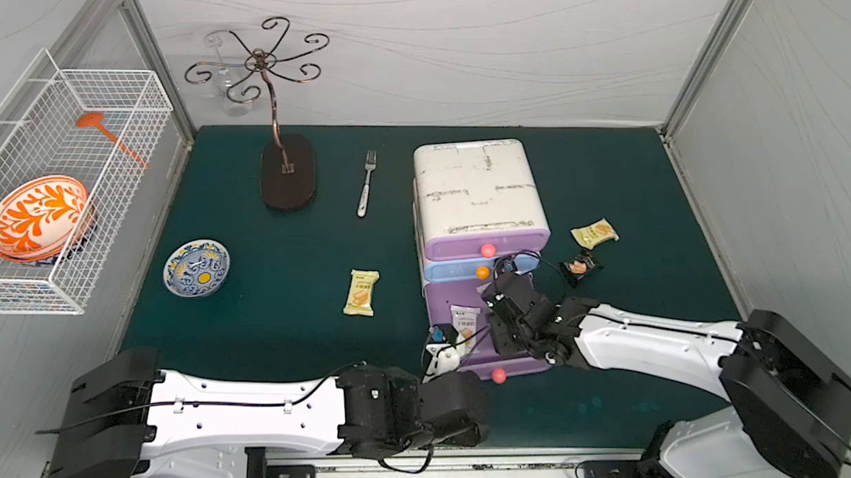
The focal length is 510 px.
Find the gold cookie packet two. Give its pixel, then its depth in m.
(590, 236), 1.031 m
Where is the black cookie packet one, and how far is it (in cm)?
(573, 272), 98.4 cm
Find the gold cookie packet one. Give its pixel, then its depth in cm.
(361, 289), 94.8 cm
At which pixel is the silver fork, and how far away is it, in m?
(370, 162), 1.162 m
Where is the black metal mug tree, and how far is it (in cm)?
(287, 168), 112.9 cm
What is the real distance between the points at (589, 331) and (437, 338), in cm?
19.5
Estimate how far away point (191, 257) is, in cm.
96.7
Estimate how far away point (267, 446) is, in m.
0.464
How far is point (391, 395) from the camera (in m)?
0.554
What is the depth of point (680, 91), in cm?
118.8
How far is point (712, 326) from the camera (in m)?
0.511
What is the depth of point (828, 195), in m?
0.810
